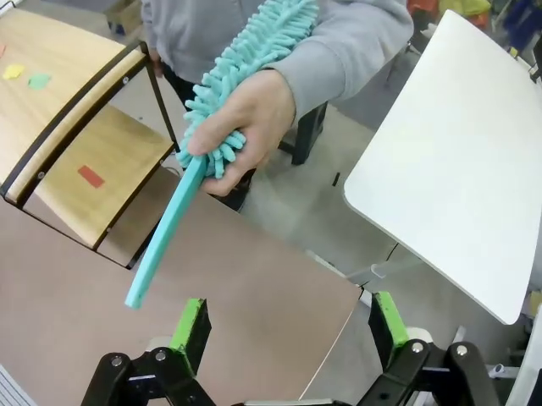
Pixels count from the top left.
Operator: How far from the camera would you say the point at (328, 227) is? Answer in a sentence.
Robot: From where the picture was taken, the point at (328, 227) is about 61.2 inches away.
Operator: How far back from the lens is the point at (328, 143)? Answer in a sentence.
Robot: Along the camera's viewing axis, the point at (328, 143) is 67.8 inches out.
Operator: Say which is more distant from the camera: the point at (31, 134) or the point at (389, 225). Answer in a sentence.
Robot: Out of the point at (31, 134) and the point at (389, 225), the one further from the camera is the point at (389, 225).
Operator: Could you check if the point at (406, 108) is closer to the camera than 66 inches?
Robot: Yes
